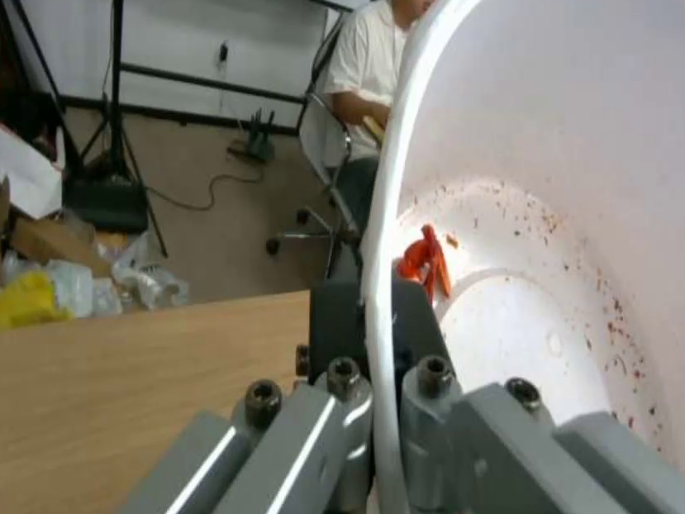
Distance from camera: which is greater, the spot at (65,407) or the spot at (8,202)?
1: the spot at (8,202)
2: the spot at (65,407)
1
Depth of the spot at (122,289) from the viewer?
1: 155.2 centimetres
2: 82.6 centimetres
1
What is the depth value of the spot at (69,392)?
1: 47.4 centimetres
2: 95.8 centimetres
1
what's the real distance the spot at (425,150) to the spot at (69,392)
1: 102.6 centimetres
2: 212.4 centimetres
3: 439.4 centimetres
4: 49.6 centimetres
4
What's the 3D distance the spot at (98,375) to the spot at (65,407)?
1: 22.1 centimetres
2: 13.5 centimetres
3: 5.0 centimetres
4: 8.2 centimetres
3
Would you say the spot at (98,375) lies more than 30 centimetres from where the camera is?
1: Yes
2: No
1
